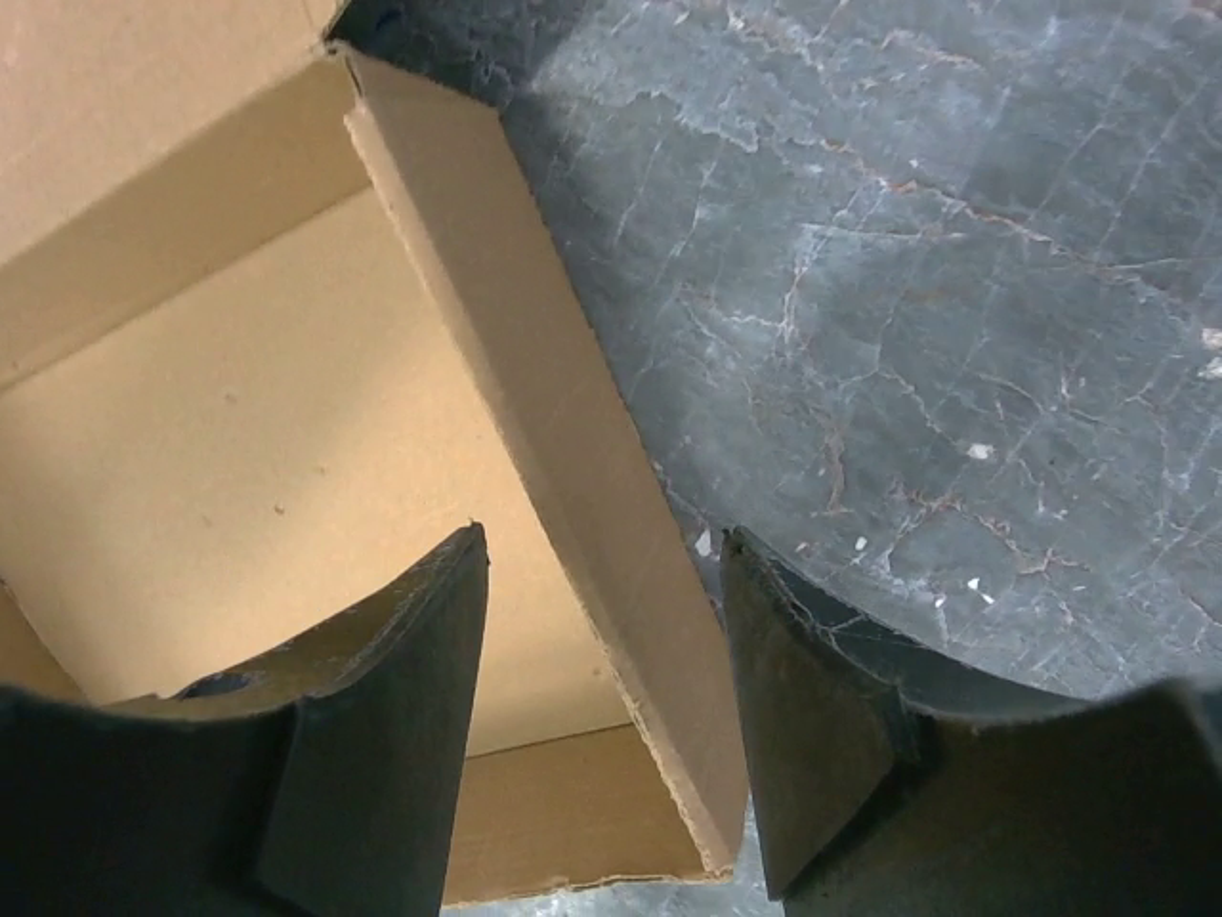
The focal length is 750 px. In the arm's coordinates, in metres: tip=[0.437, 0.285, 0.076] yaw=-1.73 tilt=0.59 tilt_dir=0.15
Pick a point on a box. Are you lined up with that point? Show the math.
Box: at (298, 348)
Spot straight below the gripper: (622, 501)
Gap right in the picture ~ -0.104 m
Gap up in the picture ~ 0.025 m
Picture right, in the arm's axes = (cos(yaw), sin(yaw)) = (cos(-1.73), sin(-1.73)) = (-0.159, -0.987)
Picture up, in the arm's axes = (-sin(yaw), cos(yaw)) = (0.987, -0.159)
Move = gap right * picture right + gap up * picture up = -0.104 * (-0.159, -0.987) + 0.025 * (0.987, -0.159) = (0.041, 0.099) m
New position = tip + move = (0.437, 0.285) + (0.041, 0.099) = (0.478, 0.384) m
Distance to move = sqrt(0.041**2 + 0.099**2) = 0.107 m
Lined up (within 0.02 m)? 0.107 >= 0.02, so no
